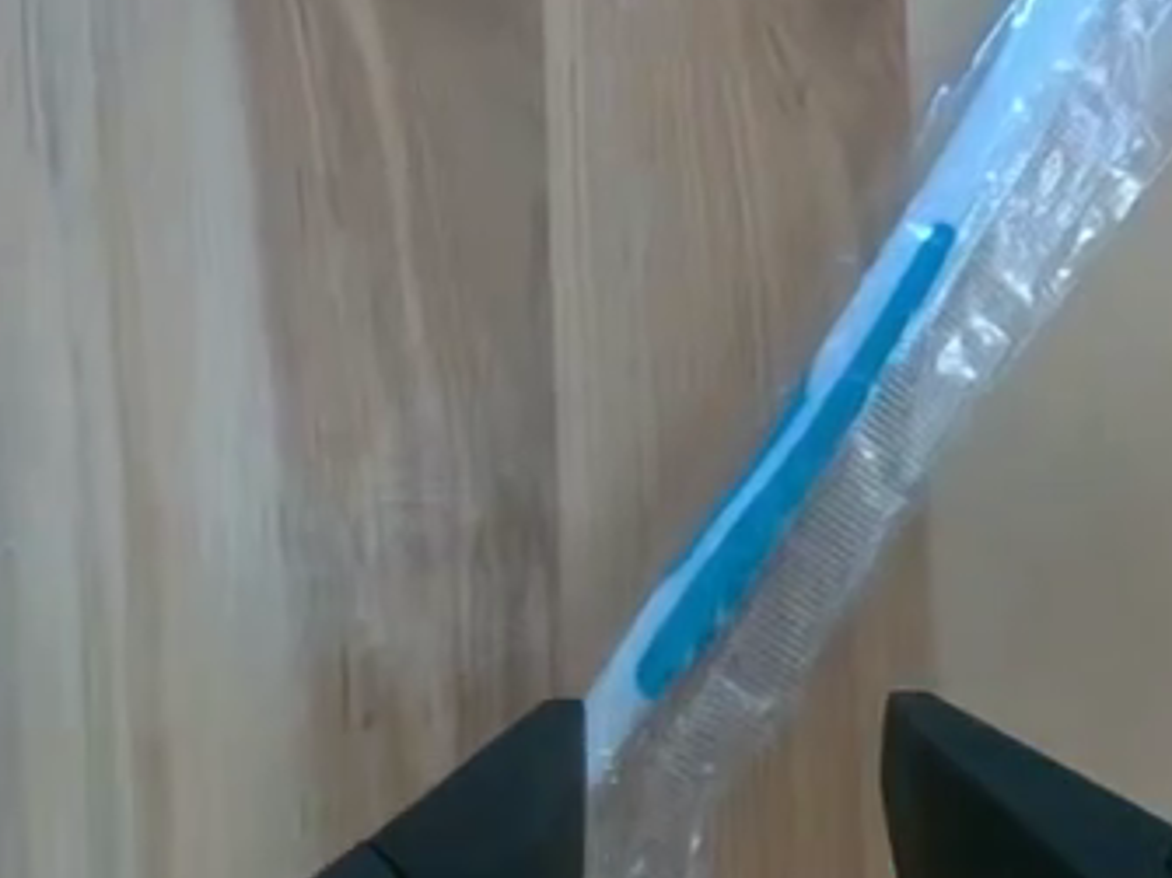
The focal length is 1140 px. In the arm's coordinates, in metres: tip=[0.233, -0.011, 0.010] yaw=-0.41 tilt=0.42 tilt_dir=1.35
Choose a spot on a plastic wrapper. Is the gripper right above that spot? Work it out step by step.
Plastic wrapper: pixel (1068, 113)
Spot straight below the gripper: (747, 701)
Offset right in the picture ~ 0.039 m
Offset up in the picture ~ 0.069 m
Picture right, in the arm's axes = (cos(yaw), sin(yaw)) = (cos(-0.41), sin(-0.41)) = (0.917, -0.399)
Picture up, in the arm's axes = (-sin(yaw), cos(yaw)) = (0.399, 0.917)
Move = offset right * picture right + offset up * picture up = 0.039 * (0.917, -0.399) + 0.069 * (0.399, 0.917) = (0.063, 0.048) m
New position = tip + move = (0.233, -0.011) + (0.063, 0.048) = (0.296, 0.037) m
Distance to move = sqrt(0.063**2 + 0.048**2) = 0.079 m
Lined up (within 0.02 m)? 0.079 >= 0.02, so no
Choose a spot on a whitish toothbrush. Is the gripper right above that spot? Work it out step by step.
Whitish toothbrush: pixel (694, 603)
Spot straight below the gripper: (747, 701)
Offset right in the picture ~ -0.006 m
Offset up in the picture ~ 0.012 m
Picture right, in the arm's axes = (cos(yaw), sin(yaw)) = (cos(-0.41), sin(-0.41)) = (0.917, -0.399)
Picture up, in the arm's axes = (-sin(yaw), cos(yaw)) = (0.399, 0.917)
Move = offset right * picture right + offset up * picture up = -0.006 * (0.917, -0.399) + 0.012 * (0.399, 0.917) = (-0.001, 0.013) m
New position = tip + move = (0.233, -0.011) + (-0.001, 0.013) = (0.232, 0.002) m
Distance to move = sqrt((-0.001)**2 + 0.013**2) = 0.013 m
Lined up (within 0.02 m)? 0.013 < 0.02, so yes
